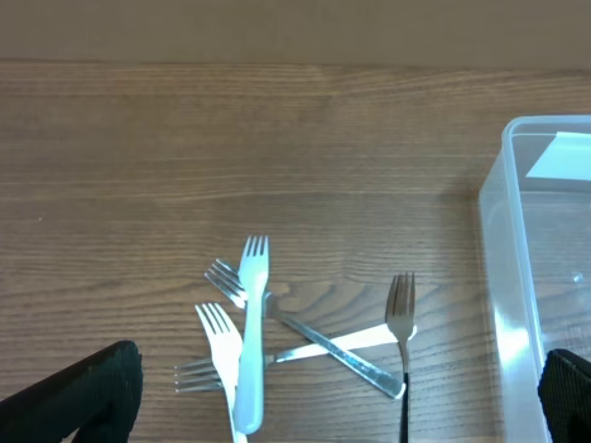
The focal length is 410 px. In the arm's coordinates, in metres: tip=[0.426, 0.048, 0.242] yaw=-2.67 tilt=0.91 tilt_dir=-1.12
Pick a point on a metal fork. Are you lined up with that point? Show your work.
Metal fork: at (399, 312)
Where the gripper would land, going straight down: (333, 398)
Gap right in the picture ≈ 0.055 m
Gap up in the picture ≈ 0.068 m
Picture right, in the arm's axes = (cos(yaw), sin(yaw)) = (cos(-2.67), sin(-2.67)) = (-0.891, -0.454)
Picture up, in the arm's axes = (-sin(yaw), cos(yaw)) = (0.454, -0.891)
Move = gap right × picture right + gap up × picture up = 0.055 × (-0.891, -0.454) + 0.068 × (0.454, -0.891) = (-0.018, -0.086) m
Goal = tip + move = (0.426, 0.048) + (-0.018, -0.086) = (0.408, -0.038) m
Length of the move = √((-0.018)² + (-0.086)²) = 0.088 m
Lined up (within 0.02 m)? 0.088 ≥ 0.02, so no
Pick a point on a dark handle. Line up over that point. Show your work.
Dark handle: at (405, 400)
Where the gripper would land, going straight down: (333, 398)
Gap right in the picture ≈ 0.057 m
Gap up in the picture ≈ -0.001 m
Picture right, in the arm's axes = (cos(yaw), sin(yaw)) = (cos(-2.67), sin(-2.67)) = (-0.891, -0.454)
Picture up, in the arm's axes = (-sin(yaw), cos(yaw)) = (0.454, -0.891)
Move = gap right × picture right + gap up × picture up = 0.057 × (-0.891, -0.454) + (-0.001) × (0.454, -0.891) = (-0.051, -0.025) m
Goal = tip + move = (0.426, 0.048) + (-0.051, -0.025) = (0.375, 0.023) m
Length of the move = √((-0.051)² + (-0.025)²) = 0.057 m
Lined up before moving (within 0.02 m)? 0.057 ≥ 0.02, so no
